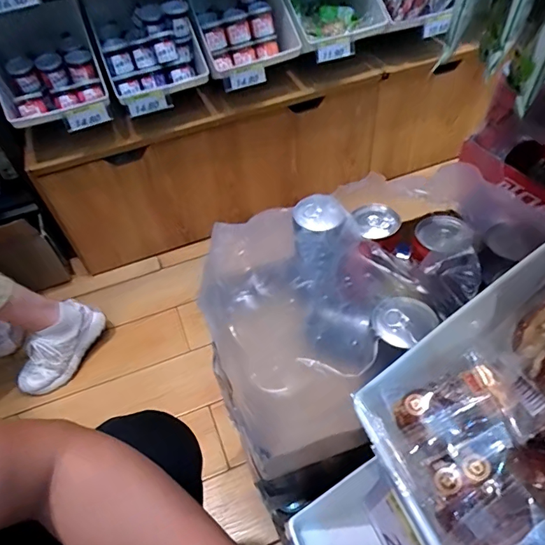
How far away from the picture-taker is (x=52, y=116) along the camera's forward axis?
916mm

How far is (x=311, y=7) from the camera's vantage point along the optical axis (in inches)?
45.16

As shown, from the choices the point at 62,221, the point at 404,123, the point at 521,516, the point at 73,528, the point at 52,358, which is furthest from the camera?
the point at 404,123

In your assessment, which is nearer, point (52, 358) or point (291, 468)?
point (291, 468)

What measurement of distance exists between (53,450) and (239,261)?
224 millimetres

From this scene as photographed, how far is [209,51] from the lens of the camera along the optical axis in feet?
3.236

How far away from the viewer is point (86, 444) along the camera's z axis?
14.02 inches

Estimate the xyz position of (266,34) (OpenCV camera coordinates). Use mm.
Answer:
(-14, -542, 1026)

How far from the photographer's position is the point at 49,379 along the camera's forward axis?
3.286 ft

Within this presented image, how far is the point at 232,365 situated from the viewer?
41.0 cm

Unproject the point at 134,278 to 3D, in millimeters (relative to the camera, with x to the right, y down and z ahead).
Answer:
(-391, 17, 1250)

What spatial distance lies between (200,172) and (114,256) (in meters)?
0.349

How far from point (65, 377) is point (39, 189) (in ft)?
1.445

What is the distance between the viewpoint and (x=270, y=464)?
40.6cm

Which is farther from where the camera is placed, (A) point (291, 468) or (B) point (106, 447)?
(A) point (291, 468)

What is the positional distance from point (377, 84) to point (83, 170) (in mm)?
773

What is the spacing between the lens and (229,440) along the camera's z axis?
0.925 metres

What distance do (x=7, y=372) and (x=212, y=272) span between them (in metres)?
0.897

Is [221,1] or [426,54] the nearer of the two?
[221,1]

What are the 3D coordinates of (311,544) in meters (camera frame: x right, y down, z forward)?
(0.035, 0.251, 0.408)

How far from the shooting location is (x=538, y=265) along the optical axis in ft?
0.787

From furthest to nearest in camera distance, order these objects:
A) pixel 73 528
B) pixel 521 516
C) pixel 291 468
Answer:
pixel 291 468
pixel 73 528
pixel 521 516

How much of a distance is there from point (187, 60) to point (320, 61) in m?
0.303
